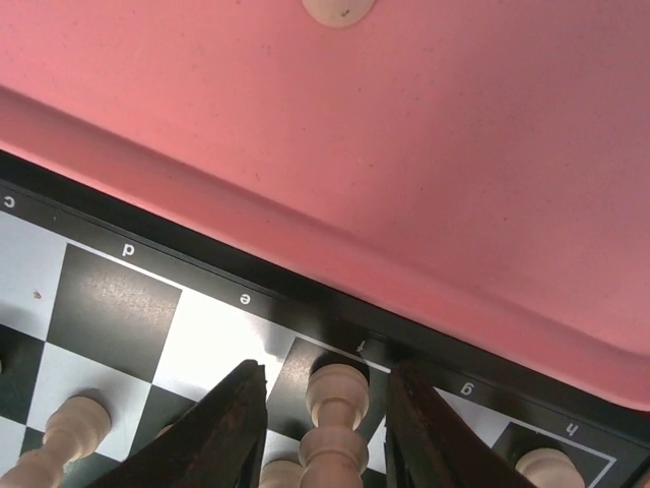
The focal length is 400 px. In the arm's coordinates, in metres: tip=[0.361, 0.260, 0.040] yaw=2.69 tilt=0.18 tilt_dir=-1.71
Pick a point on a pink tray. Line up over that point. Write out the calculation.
Pink tray: at (437, 158)
Where the gripper would land: (329, 384)
Gap right in the picture ~ 0.026 m
Gap up in the picture ~ 0.052 m
Picture right, in the arm's axes = (cos(yaw), sin(yaw)) = (cos(2.69), sin(2.69)) = (-0.900, 0.436)
Picture up, in the arm's axes = (-sin(yaw), cos(yaw)) = (-0.436, -0.900)
Move = gap right * picture right + gap up * picture up = 0.026 * (-0.900, 0.436) + 0.052 * (-0.436, -0.900) = (-0.046, -0.035) m
Target = tip + move = (0.361, 0.260) + (-0.046, -0.035) = (0.315, 0.225) m
Length of the move = sqrt((-0.046)**2 + (-0.035)**2) = 0.058 m
Already lined up (within 0.02 m)? 0.058 >= 0.02, so no
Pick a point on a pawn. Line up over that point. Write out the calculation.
Pawn: at (77, 427)
Where the gripper would land: (329, 384)
Gap right in the picture ~ -0.068 m
Gap up in the picture ~ -0.018 m
Picture right, in the arm's axes = (cos(yaw), sin(yaw)) = (cos(2.69), sin(2.69)) = (-0.900, 0.436)
Picture up, in the arm's axes = (-sin(yaw), cos(yaw)) = (-0.436, -0.900)
Move = gap right * picture right + gap up * picture up = -0.068 * (-0.900, 0.436) + (-0.018) * (-0.436, -0.900) = (0.069, -0.013) m
Target = tip + move = (0.361, 0.260) + (0.069, -0.013) = (0.430, 0.247) m
Length of the move = sqrt(0.069**2 + (-0.013)**2) = 0.070 m
Already lined up (within 0.02 m)? 0.070 >= 0.02, so no
